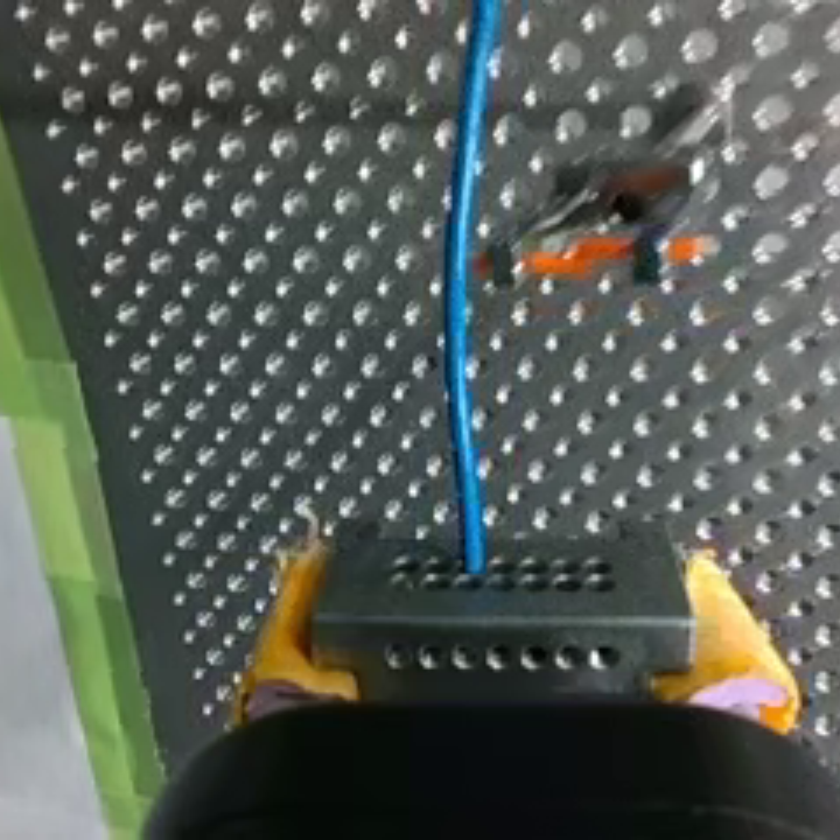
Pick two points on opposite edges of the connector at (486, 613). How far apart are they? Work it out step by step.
Physical size ≈ 4.0 cm
Endpoints: (316, 611), (691, 616)
Size in pixels = √((691 - 316)² + (616 - 611)²) = 375 px
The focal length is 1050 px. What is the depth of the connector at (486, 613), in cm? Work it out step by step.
Distance = focal length × physical size / size in pixels = 1050 × 4.0 / 375 = 11.2 cm
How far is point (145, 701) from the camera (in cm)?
50.0
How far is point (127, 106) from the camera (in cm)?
37.0
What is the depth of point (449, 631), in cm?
11.0
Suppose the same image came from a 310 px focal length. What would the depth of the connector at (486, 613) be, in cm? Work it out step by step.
Distance = focal length × physical size / size in pixels = 310 × 4.0 / 375 = 3.3 cm
